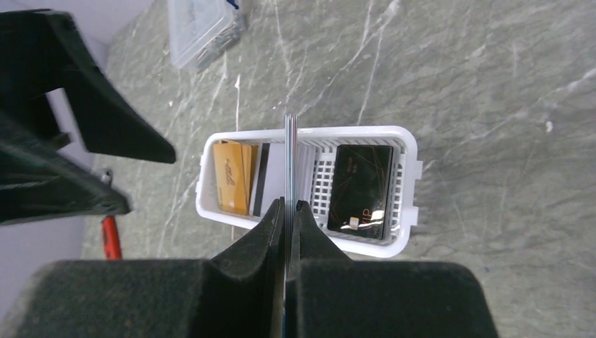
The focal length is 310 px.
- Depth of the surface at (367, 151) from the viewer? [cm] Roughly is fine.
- 29 cm
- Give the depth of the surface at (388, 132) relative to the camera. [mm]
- 251 mm
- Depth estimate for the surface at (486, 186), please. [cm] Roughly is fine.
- 24 cm
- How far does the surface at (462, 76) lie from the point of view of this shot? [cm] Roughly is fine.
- 26 cm
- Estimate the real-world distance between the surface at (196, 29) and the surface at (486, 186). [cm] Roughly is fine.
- 44 cm
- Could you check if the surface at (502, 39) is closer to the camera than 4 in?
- no
